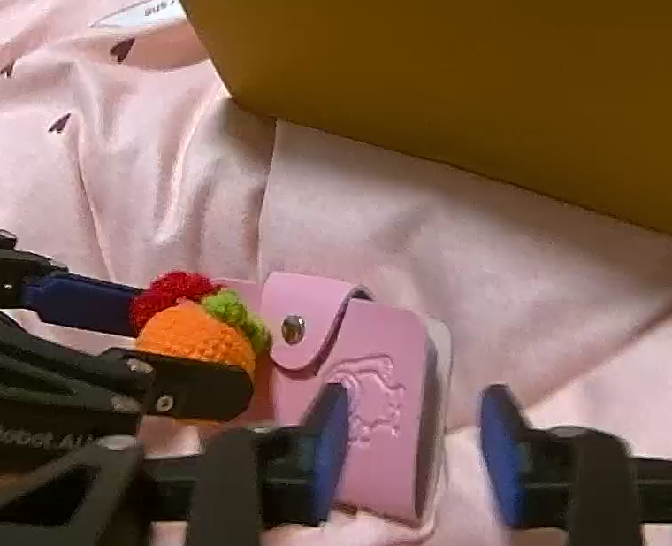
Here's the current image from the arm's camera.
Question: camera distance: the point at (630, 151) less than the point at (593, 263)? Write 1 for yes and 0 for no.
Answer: 1

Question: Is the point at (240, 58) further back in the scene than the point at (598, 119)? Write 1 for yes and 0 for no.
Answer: 1

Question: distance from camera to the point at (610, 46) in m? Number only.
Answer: 0.143

